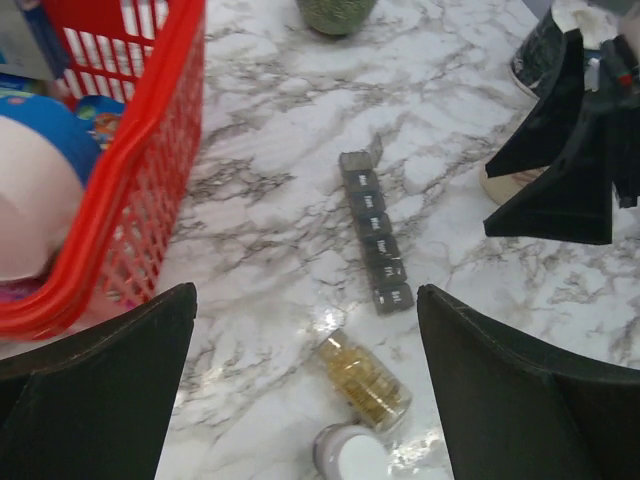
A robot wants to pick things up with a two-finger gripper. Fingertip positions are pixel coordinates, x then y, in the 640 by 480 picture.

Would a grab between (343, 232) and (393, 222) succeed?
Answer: Yes

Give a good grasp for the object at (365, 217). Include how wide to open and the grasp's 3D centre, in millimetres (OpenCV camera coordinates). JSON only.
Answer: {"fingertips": [[343, 229], [395, 226]], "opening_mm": 64, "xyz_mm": [55, -19, 460]}

